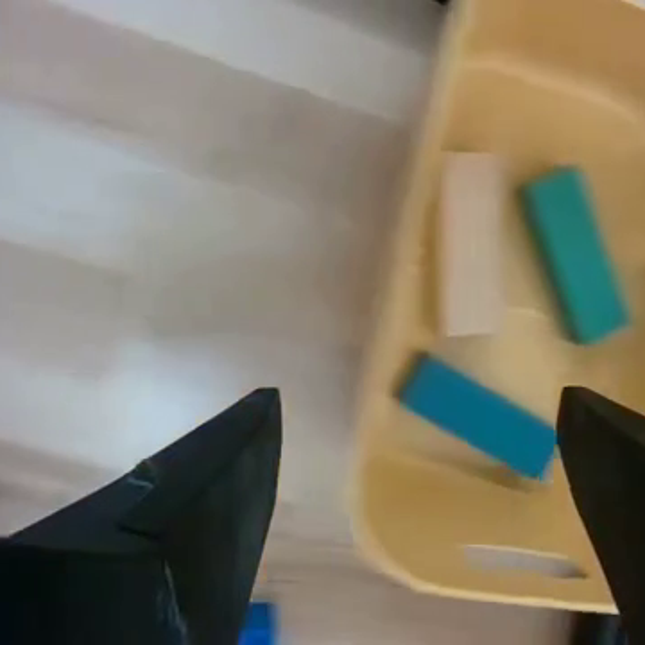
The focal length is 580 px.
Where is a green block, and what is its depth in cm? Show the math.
Pixel: (577, 255)
Edges: (545, 172), (600, 338)
Span in the image = √((600 − 545)² + (338 − 172)²) = 175 px
Real span ≈ 7.4 cm
Distance = focal length × real span ÷ span in the image = 580 × 7.4 ÷ 175 = 24.5 cm
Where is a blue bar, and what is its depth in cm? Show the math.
Pixel: (475, 416)
Edges: (405, 374), (551, 458)
Span in the image = √((551 − 405)² + (458 − 374)²) = 168 px
Real span ≈ 7.2 cm
Distance = focal length × real span ÷ span in the image = 580 × 7.2 ÷ 168 = 24.9 cm
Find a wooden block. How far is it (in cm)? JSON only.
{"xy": [470, 242], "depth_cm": 23.3}
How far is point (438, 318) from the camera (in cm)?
24.7
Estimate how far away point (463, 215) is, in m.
0.232
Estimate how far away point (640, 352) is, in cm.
26.3
